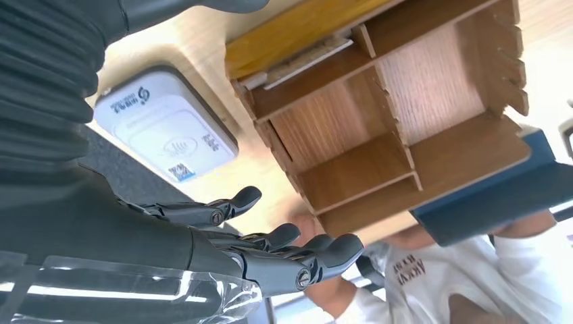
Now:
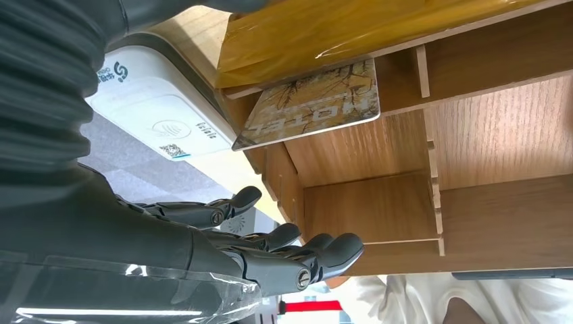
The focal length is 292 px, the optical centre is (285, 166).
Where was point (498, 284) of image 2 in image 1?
[483, 267]
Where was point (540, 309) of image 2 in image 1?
[522, 274]
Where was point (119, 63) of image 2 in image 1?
[142, 88]
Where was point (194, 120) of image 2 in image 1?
[200, 133]
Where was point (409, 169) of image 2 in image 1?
[377, 134]
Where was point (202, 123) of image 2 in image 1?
[207, 135]
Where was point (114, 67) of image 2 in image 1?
[138, 92]
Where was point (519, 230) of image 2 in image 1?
[466, 155]
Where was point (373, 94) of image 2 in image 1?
[345, 39]
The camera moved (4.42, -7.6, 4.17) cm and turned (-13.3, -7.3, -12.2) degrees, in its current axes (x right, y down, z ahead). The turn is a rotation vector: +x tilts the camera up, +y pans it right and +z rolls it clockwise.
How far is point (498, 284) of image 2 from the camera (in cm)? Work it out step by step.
Match in image 1: (483, 267)
Lens distortion: small
With the camera's turn undone = (483, 267) rotated by (13.3, 7.3, 12.2) degrees = (505, 245)
Disparity in y = 245 − 284 = -39 px
Pixels from centre = 245 − 166 = 79 px
Depth = (focal length × move down − pixels from centre × move ahead) ÷ disparity = (292 × (-7.6) − 79 × 4.17) ÷ (-39) = (-2219.2 − 329.43) ÷ (-39) = -2548.63 ÷ (-39) = 65.3 cm
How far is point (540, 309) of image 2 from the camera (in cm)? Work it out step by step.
Match in image 1: (522, 274)
Lens distortion: small
With the camera's turn undone = (522, 274) rotated by (13.3, 7.3, 12.2) degrees = (544, 262)
Disparity in y = 262 − 309 = -47 px
Pixels from centre = 262 − 166 = 96 px
Depth = (focal length × move down − pixels from centre × move ahead) ÷ disparity = (292 × (-7.6) − 96 × 4.17) ÷ (-47) = (-2219.2 − 400.32) ÷ (-47) = -2619.52 ÷ (-47) = 55.7 cm
